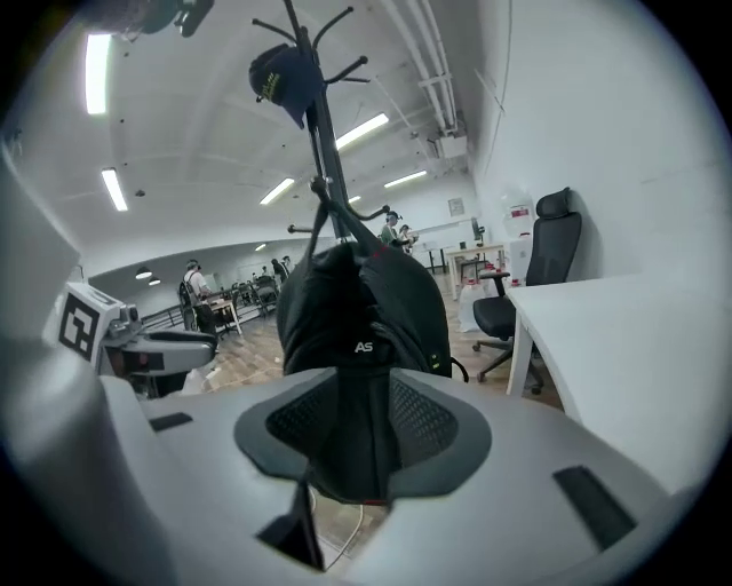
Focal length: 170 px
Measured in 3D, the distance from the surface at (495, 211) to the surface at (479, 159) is 1.08 metres.
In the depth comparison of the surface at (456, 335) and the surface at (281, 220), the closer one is the surface at (456, 335).
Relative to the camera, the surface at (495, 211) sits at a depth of 2.48 metres.
